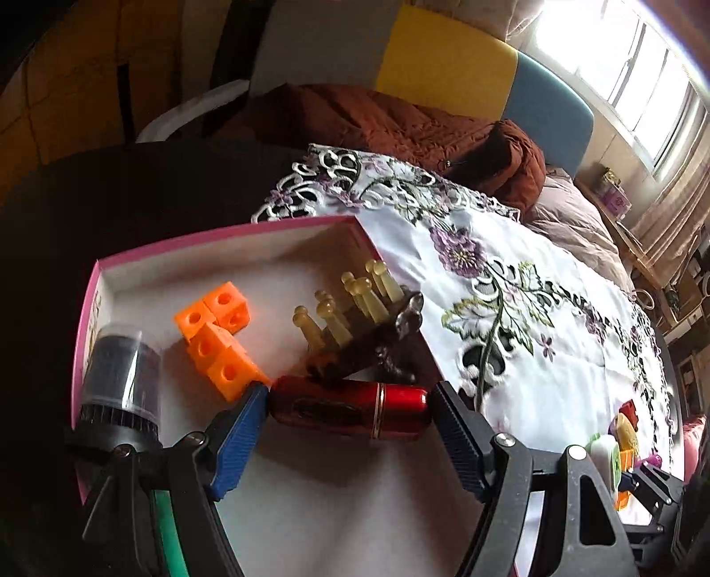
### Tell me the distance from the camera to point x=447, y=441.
around 0.087 metres

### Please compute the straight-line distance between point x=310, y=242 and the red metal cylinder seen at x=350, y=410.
around 0.115 metres

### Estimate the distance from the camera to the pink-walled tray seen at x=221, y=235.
around 0.152 metres

